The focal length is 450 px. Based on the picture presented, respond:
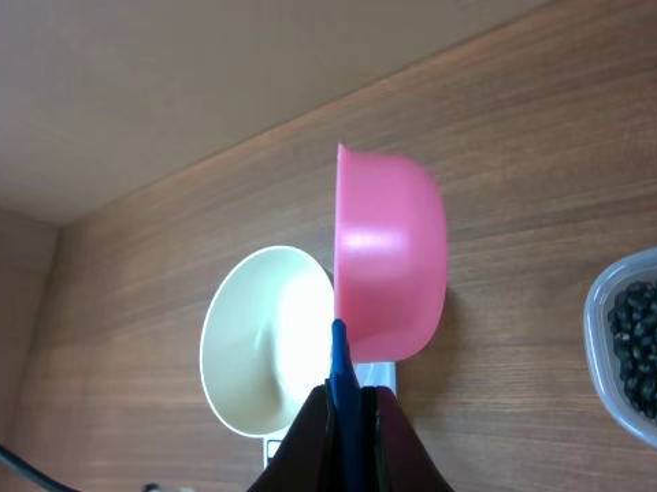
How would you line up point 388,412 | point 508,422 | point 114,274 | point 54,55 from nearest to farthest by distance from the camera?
point 388,412 → point 508,422 → point 54,55 → point 114,274

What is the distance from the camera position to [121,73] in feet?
1.82

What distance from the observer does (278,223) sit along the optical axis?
0.58 meters

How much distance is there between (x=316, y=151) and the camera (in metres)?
0.58

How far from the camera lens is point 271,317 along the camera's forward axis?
0.47 metres

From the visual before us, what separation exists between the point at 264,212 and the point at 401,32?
0.28 metres

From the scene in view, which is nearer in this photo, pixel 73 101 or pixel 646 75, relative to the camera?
pixel 646 75

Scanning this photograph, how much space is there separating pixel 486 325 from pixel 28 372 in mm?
913

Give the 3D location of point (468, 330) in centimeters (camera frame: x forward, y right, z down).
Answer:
(38.9, 12.6, 7.5)

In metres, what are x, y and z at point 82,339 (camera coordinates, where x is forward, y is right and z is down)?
(0.808, -0.434, 0.166)

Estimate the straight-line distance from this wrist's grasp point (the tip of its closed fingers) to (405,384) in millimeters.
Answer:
338

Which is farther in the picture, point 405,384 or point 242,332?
point 242,332

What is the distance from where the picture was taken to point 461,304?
40.0 cm

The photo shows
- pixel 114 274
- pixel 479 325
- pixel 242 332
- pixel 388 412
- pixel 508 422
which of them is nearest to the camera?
pixel 388 412

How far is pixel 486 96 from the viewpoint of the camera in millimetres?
447

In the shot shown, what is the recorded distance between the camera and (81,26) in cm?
49.0

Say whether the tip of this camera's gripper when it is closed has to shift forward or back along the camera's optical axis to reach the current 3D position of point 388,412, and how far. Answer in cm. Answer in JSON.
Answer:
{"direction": "back", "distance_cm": 1.7}

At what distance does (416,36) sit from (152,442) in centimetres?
61.1

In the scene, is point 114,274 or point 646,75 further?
point 114,274

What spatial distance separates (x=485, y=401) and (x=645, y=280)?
15.8 centimetres

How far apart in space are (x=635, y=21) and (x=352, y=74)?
29.6 centimetres

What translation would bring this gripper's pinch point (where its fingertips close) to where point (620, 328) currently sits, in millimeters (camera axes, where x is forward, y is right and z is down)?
(181, 185, 19)

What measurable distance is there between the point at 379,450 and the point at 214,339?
403 millimetres

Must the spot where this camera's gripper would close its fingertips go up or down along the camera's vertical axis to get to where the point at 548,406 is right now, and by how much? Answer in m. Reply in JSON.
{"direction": "down", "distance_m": 0.090}

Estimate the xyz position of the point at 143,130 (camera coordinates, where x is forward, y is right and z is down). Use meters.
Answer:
(0.669, -0.272, -0.171)

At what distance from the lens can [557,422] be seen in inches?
12.87

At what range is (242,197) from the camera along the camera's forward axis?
643mm
